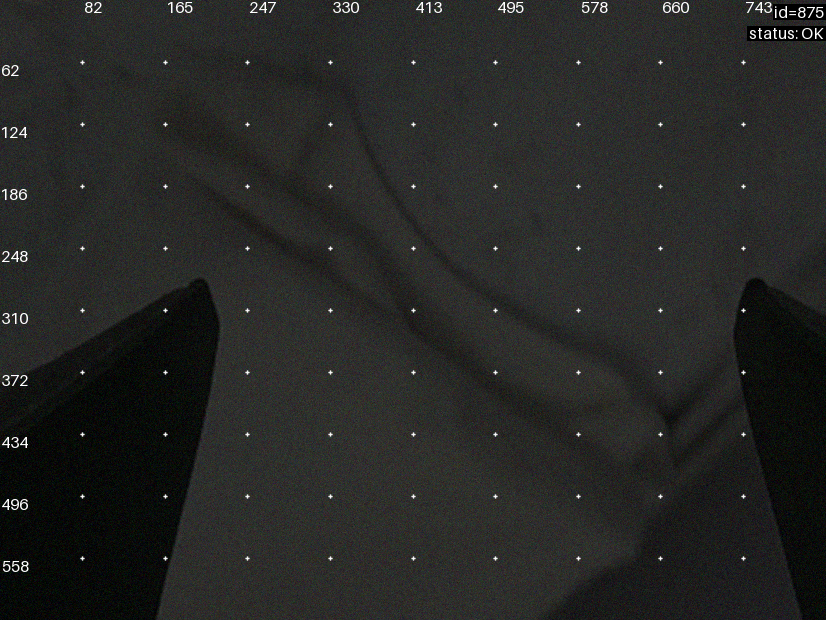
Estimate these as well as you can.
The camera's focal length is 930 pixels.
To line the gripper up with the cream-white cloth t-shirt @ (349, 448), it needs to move 52 millimetres left.
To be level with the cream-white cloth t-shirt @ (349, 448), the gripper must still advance 80 millimetres.
